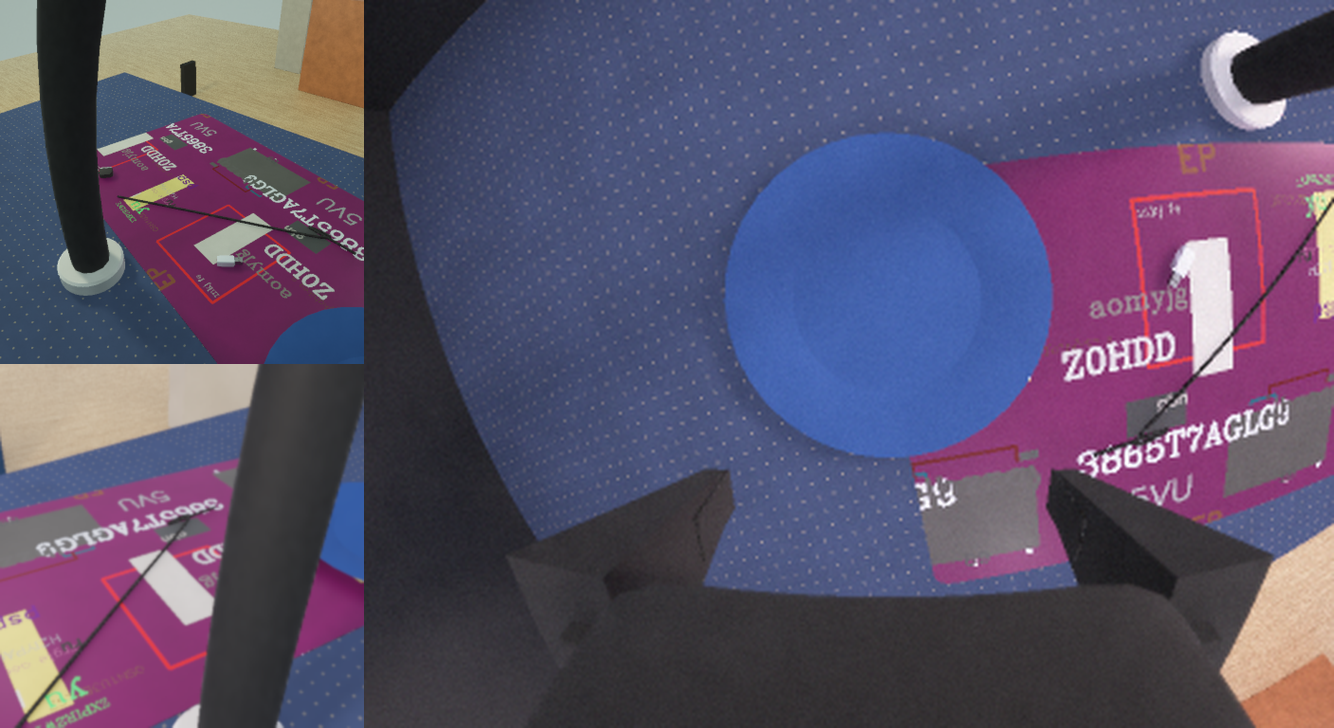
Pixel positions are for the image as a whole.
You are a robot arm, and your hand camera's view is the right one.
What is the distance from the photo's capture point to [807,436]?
402 mm

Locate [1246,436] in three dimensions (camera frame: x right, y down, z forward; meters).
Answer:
(0.388, 0.073, 0.363)

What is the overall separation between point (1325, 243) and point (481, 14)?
93.9 centimetres

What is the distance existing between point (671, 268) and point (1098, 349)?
36.5 cm

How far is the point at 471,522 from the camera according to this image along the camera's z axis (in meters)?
0.43

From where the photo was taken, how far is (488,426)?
47.7 centimetres

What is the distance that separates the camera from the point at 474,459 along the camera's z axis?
46.4cm

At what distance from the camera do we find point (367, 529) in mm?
295

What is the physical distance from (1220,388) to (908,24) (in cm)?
41.8

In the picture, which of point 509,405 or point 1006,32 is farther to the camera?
point 509,405

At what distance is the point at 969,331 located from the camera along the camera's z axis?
0.37 metres

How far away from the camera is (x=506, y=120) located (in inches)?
14.88

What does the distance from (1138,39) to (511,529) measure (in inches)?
32.62

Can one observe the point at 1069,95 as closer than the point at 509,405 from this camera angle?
Yes

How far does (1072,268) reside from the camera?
1.154ft

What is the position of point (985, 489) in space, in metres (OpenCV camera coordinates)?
(0.121, 0.111, 0.410)
